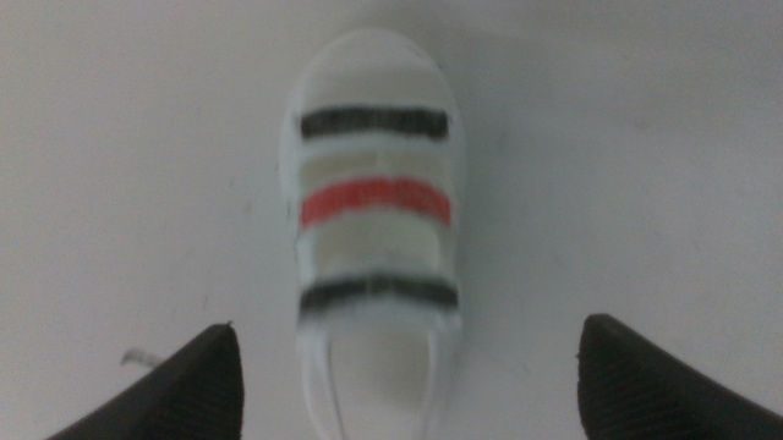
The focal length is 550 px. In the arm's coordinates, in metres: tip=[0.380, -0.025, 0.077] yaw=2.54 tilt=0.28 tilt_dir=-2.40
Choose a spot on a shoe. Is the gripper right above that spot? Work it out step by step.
Shoe: at (372, 220)
Going straight down, the gripper lands at: (404, 318)
Gap right in the picture ≈ -0.007 m
Gap up in the picture ≈ 0.026 m
Picture right, in the arm's axes = (cos(yaw), sin(yaw)) = (cos(2.54), sin(2.54)) = (-0.824, 0.566)
Picture up, in the arm's axes = (-sin(yaw), cos(yaw)) = (-0.566, -0.824)
Move = gap right * picture right + gap up * picture up = -0.007 * (-0.824, 0.566) + 0.026 * (-0.566, -0.824) = (-0.009, -0.025) m
Goal = tip + move = (0.380, -0.025) + (-0.009, -0.025) = (0.371, -0.050) m
Distance to move = sqrt((-0.009)^2 + (-0.025)^2) = 0.027 m
Lined up (within 0.02 m)? 0.027 >= 0.02, so no
